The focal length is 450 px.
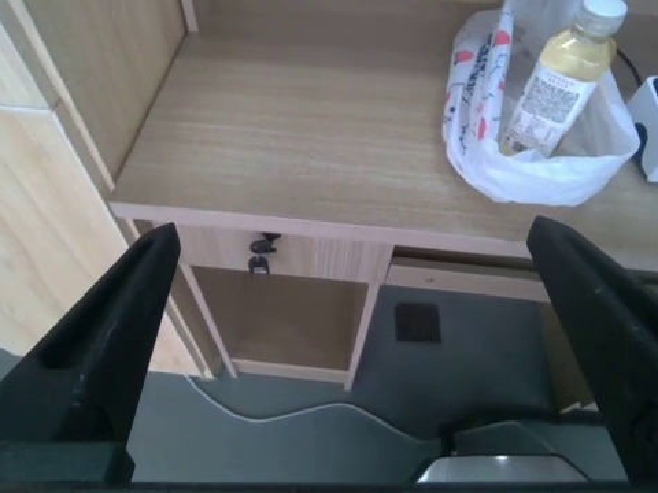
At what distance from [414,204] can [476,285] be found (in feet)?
0.555

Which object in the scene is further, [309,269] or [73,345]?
[309,269]

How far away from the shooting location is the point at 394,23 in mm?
707

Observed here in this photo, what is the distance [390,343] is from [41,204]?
34.19 inches

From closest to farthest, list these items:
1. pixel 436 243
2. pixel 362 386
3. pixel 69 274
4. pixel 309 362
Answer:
pixel 436 243 → pixel 69 274 → pixel 309 362 → pixel 362 386

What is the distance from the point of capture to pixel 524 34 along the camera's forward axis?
26.05 inches

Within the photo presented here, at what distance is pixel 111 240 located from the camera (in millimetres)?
566

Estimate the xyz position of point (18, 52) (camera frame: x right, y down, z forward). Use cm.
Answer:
(-24.5, -15.3, 34.8)

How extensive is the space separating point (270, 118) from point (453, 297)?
864 millimetres

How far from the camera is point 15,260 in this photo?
0.633 meters

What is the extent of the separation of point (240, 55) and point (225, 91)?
0.082m

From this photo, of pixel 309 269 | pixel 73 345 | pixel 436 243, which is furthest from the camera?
pixel 309 269

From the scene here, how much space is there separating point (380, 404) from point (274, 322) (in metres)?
0.318

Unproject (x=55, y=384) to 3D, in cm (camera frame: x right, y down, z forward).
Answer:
(-4.6, 2.3, 7.4)

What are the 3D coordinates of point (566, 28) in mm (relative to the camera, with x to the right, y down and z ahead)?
(223, -206, 441)

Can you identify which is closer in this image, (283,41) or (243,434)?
(283,41)

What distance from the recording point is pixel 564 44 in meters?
0.440

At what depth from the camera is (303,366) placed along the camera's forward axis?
999mm

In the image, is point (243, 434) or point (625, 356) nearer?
point (625, 356)

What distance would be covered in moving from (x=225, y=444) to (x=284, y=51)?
32.72 inches

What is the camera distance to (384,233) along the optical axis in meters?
0.486

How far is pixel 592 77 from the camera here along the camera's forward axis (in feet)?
1.443

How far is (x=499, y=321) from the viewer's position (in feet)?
4.010
